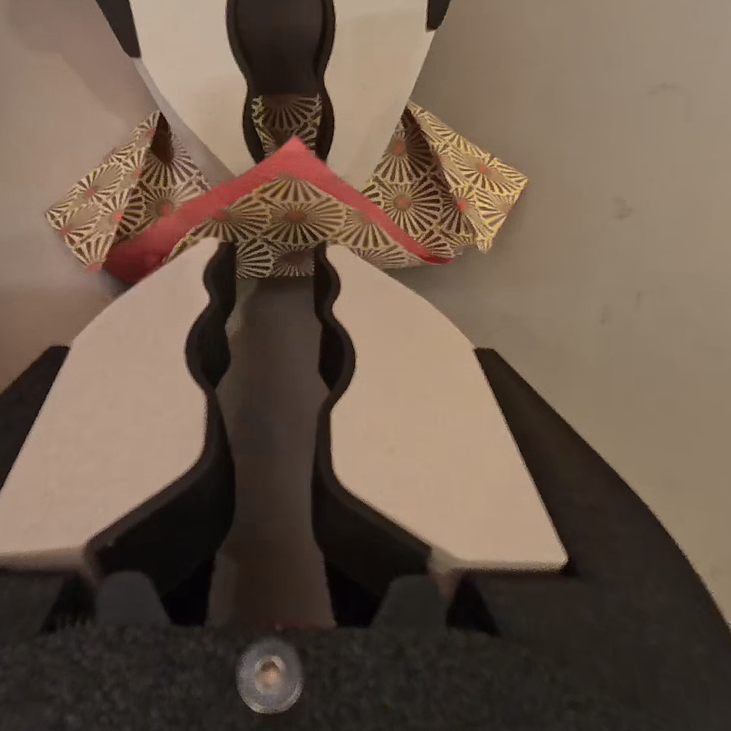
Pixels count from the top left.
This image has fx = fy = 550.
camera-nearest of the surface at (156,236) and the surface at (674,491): the surface at (156,236)
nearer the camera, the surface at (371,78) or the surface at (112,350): the surface at (112,350)
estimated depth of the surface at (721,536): 168 millimetres
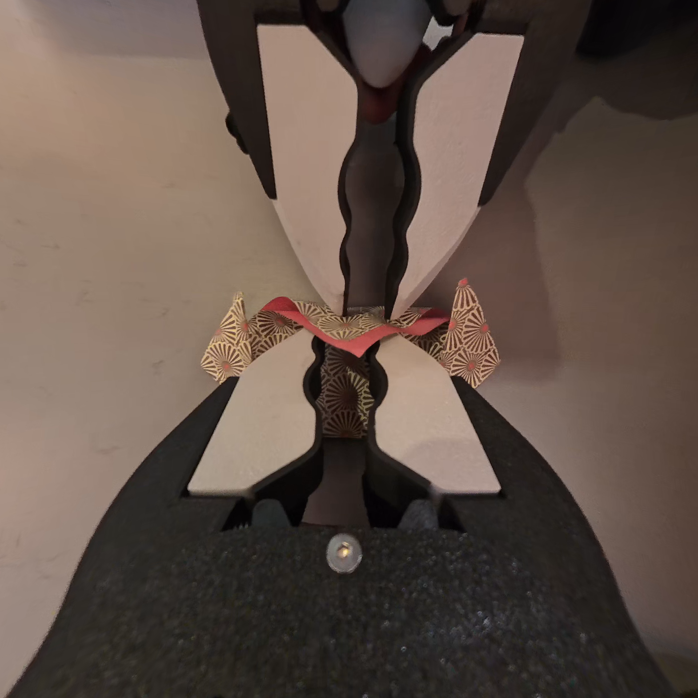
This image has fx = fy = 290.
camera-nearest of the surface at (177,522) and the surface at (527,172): the surface at (177,522)
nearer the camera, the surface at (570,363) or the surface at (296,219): the surface at (296,219)
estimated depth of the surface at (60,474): 140 millimetres
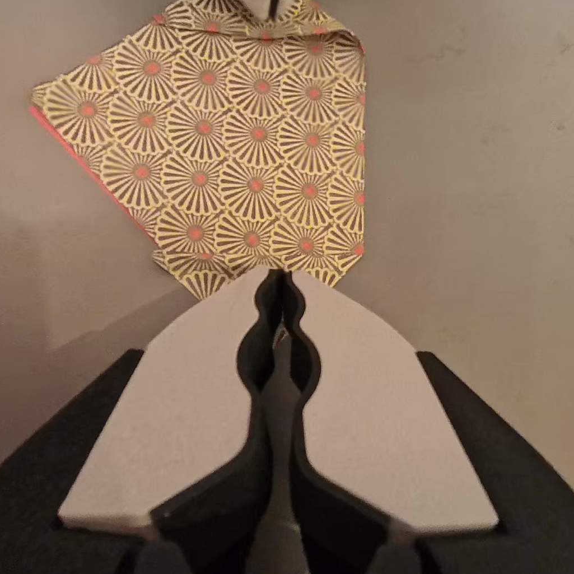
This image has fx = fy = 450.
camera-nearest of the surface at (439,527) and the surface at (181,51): the surface at (439,527)
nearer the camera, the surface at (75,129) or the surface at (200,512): the surface at (200,512)
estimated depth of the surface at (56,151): 140 millimetres
